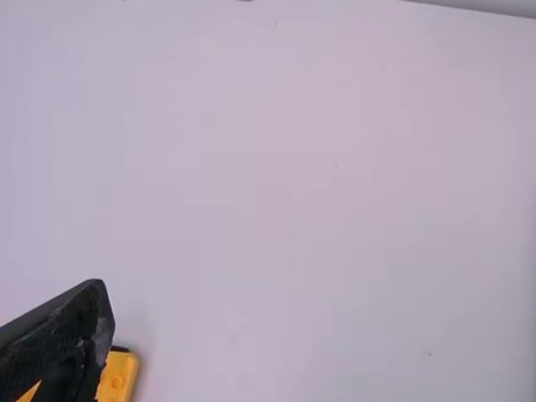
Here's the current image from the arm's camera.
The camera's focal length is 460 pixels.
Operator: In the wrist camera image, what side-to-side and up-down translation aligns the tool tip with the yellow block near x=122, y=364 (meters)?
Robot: 0.152 to the left, 0.218 down
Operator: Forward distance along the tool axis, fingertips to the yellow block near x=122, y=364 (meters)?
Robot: 0.151
